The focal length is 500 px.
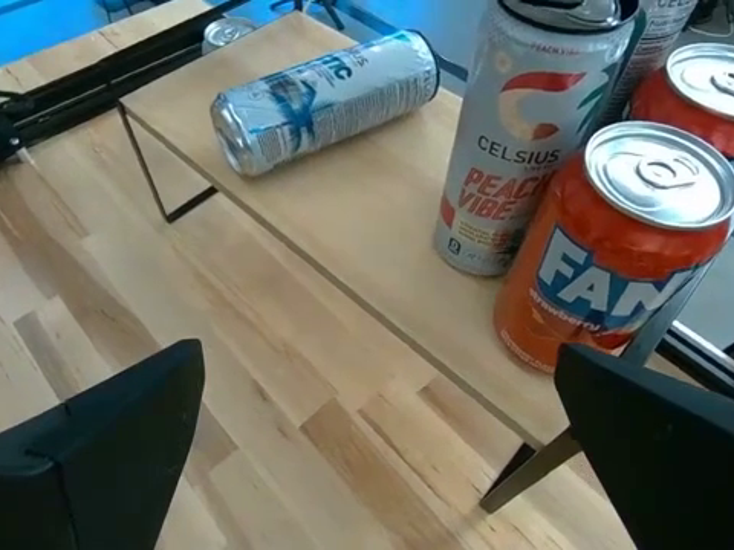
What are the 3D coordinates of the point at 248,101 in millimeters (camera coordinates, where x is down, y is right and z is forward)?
(-110, -75, 310)

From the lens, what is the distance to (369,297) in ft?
0.962

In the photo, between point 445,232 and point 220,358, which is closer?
point 445,232

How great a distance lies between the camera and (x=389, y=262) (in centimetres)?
30.8

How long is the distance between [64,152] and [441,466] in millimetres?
537

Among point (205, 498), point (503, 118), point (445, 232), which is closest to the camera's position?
point (503, 118)

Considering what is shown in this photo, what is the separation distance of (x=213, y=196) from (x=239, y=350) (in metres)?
0.192

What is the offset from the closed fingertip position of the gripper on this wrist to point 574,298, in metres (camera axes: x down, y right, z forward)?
(-0.009, 0.079, 0.098)

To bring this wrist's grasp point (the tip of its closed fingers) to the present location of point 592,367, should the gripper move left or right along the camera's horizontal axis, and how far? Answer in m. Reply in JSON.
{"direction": "right", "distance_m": 0.037}

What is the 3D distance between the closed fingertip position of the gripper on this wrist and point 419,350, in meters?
0.173

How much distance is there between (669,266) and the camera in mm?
183

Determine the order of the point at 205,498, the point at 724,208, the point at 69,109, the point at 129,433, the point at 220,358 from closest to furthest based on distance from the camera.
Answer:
the point at 129,433 → the point at 724,208 → the point at 205,498 → the point at 220,358 → the point at 69,109

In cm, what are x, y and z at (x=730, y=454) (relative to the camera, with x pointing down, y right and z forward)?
(2.4, 4.8, 6.7)

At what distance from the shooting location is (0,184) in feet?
1.740

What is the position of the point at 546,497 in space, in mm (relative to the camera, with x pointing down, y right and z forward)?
(165, 133, 372)

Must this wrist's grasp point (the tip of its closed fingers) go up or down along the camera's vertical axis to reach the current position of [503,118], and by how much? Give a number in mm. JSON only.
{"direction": "up", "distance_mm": 84}

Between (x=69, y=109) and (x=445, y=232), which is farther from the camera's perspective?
(x=69, y=109)

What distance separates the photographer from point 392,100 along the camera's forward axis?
0.347 metres

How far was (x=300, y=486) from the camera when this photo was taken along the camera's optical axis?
368 mm

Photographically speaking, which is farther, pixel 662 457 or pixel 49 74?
pixel 49 74

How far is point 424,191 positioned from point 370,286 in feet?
0.283

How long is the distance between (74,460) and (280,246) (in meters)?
0.442

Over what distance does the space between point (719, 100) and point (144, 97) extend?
15.02 inches

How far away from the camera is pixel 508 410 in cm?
25.7

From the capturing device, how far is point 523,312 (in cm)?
24.2

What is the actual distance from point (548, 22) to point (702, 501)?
0.548ft

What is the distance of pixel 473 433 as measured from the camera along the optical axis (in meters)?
0.398
